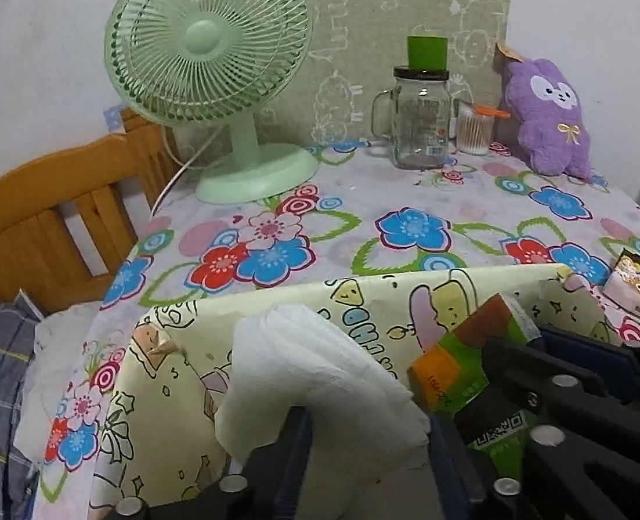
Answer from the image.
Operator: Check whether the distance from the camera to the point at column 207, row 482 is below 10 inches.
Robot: yes
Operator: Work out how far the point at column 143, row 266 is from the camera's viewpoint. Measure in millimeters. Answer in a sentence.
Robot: The distance between the lens and the point at column 143, row 266 is 358 millimeters.
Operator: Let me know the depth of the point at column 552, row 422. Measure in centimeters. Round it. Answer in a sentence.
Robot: From the viewpoint of this photo, the point at column 552, row 422 is 7 centimeters away.
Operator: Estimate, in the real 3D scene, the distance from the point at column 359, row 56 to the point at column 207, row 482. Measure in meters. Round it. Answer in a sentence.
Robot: The point at column 359, row 56 and the point at column 207, row 482 sit about 0.57 meters from each other.
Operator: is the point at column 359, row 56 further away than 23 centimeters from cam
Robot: yes
